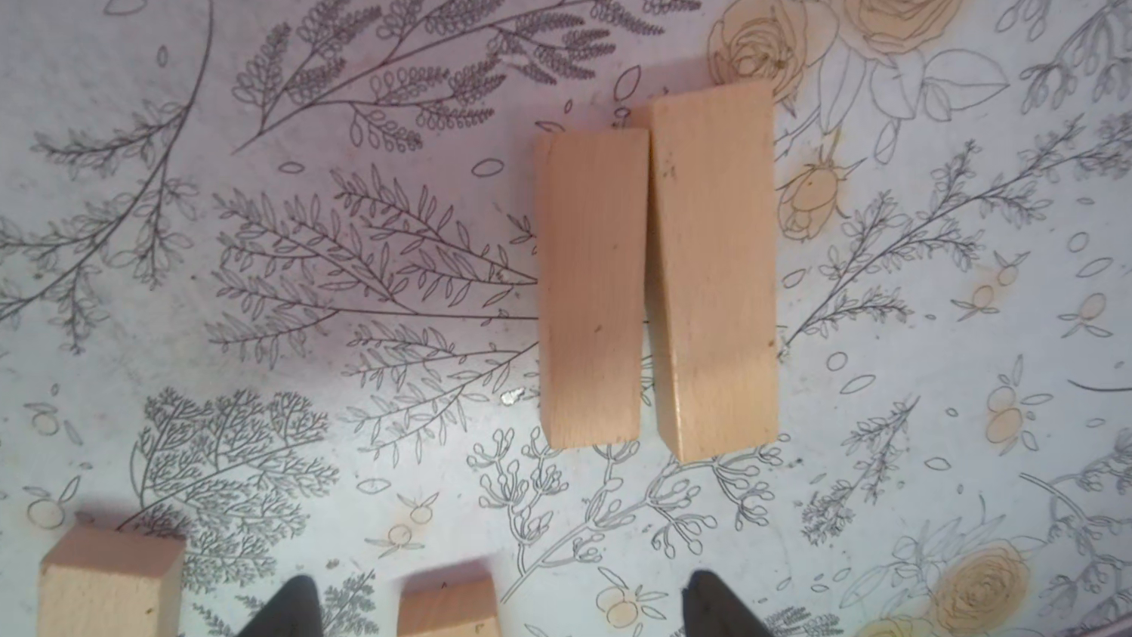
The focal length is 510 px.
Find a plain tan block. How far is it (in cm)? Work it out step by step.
Pixel: (592, 168)
Edge pixels: (592, 132), (592, 444)
Size in the image = 444 - 132 = 312 px
Real size ≈ 7.5 cm
Depth = focal length * real size / size in the image = 510 * 7.5 / 312 = 12.3 cm
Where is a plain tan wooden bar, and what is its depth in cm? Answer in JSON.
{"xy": [109, 574], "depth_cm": 13.3}
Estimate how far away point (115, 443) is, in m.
0.138
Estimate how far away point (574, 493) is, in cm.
16.0
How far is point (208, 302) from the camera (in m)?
0.131
